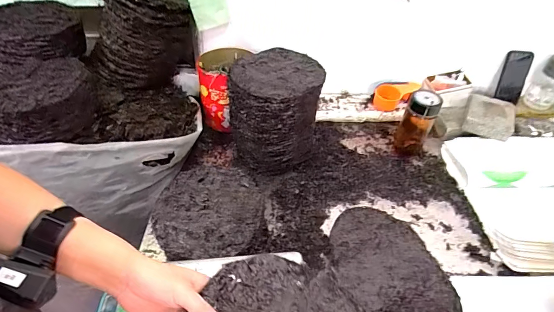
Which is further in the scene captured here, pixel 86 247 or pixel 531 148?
pixel 531 148

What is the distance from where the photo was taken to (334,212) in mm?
775

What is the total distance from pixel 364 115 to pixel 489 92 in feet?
1.476

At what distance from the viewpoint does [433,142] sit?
102.0 centimetres

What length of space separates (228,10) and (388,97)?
563 mm

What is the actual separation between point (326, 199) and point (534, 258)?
44.7 cm

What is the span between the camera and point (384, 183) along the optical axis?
0.856 m

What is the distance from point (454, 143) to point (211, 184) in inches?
27.69

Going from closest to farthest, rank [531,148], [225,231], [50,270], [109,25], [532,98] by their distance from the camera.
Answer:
[50,270]
[225,231]
[109,25]
[531,148]
[532,98]

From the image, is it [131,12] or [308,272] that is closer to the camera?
[308,272]

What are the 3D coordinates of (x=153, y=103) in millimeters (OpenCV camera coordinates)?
(-317, -134, 854)

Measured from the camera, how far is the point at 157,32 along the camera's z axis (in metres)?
0.780

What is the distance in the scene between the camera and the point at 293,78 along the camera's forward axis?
0.709 metres

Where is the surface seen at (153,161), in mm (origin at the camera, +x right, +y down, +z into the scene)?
(-276, 13, 745)

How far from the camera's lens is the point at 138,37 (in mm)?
788

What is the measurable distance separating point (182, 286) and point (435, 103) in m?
0.727

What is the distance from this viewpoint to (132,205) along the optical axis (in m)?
0.744

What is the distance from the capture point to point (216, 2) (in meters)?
0.832

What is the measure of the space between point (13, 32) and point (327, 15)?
0.702 meters

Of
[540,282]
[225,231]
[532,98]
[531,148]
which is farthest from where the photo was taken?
[532,98]

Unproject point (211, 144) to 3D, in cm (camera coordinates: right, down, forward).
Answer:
(-18.0, -3.0, 90.9)

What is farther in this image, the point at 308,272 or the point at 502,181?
the point at 502,181

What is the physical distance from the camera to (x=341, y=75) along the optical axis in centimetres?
99.0
